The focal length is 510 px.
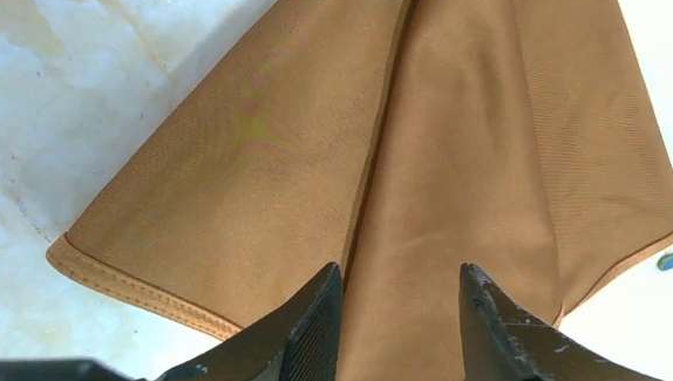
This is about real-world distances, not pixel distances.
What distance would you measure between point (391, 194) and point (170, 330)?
3.95 inches

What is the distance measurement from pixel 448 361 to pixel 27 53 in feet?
0.691

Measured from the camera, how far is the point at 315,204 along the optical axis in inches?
7.97

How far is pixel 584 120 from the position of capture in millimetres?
246

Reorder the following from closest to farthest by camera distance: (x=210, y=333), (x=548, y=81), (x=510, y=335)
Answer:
(x=510, y=335)
(x=210, y=333)
(x=548, y=81)

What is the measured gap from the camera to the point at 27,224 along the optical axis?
0.165 m

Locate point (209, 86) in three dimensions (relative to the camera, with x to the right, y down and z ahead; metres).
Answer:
(-0.039, -0.033, 0.166)

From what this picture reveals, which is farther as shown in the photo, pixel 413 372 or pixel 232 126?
pixel 413 372

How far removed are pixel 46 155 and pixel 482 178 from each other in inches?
6.68

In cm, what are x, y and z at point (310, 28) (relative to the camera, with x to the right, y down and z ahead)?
(-0.8, -5.5, 17.8)

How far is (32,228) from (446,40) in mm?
157

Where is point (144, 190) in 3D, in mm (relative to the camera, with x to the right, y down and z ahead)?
(-60, 0, 169)

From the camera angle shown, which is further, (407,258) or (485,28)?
(407,258)

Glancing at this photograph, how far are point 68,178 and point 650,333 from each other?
0.386m

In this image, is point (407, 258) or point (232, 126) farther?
point (407, 258)

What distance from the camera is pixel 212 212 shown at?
18.7cm

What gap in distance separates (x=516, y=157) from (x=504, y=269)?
0.062 m

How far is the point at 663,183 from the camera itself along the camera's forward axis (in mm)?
275

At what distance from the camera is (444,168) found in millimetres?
221

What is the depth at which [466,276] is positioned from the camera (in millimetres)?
130

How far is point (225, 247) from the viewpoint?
193 millimetres

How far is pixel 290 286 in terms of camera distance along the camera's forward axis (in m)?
0.210

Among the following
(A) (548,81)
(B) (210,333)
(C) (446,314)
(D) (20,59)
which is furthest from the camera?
(C) (446,314)
